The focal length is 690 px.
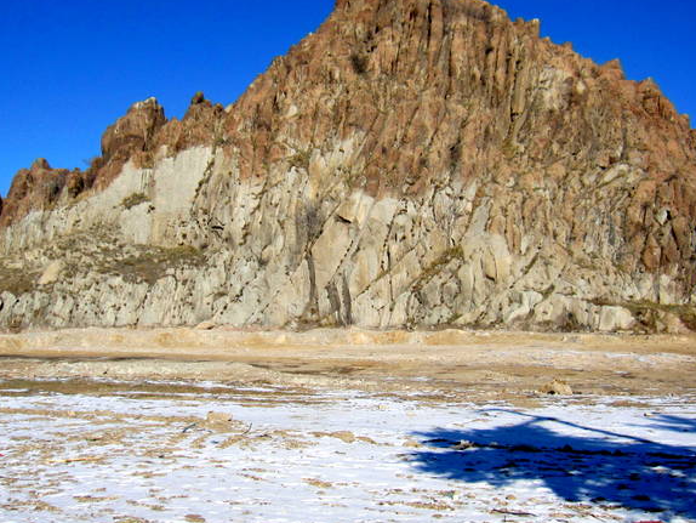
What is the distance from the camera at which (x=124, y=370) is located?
33803 millimetres

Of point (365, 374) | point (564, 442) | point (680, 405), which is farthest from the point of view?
point (365, 374)

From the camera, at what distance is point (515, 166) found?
61849 millimetres

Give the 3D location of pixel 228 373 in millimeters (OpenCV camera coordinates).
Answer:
(-5613, 5239, 32687)

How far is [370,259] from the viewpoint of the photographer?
5923cm

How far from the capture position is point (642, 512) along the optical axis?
28.9 ft

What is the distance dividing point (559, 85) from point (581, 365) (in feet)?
123

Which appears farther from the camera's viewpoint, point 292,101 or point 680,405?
point 292,101

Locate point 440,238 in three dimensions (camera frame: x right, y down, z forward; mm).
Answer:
(7928, -1980, 58825)

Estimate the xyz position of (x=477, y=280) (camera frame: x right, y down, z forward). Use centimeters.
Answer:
(1044, 155, 5569)

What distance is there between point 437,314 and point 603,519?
46663mm

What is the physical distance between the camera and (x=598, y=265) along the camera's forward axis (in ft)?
184

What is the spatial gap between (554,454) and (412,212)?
157ft

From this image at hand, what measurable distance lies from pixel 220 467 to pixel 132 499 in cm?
224

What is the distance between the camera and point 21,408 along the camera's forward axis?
1933 cm

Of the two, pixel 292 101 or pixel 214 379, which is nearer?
pixel 214 379

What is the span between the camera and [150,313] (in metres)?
63.4

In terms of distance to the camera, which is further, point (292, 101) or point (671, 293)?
point (292, 101)

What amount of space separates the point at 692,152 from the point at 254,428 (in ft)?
204

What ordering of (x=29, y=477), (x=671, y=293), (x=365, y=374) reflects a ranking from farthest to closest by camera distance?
(x=671, y=293) > (x=365, y=374) > (x=29, y=477)

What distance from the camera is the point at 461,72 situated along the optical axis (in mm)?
66842

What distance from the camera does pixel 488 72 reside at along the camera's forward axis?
67.0m

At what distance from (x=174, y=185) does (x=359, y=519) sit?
69583 millimetres
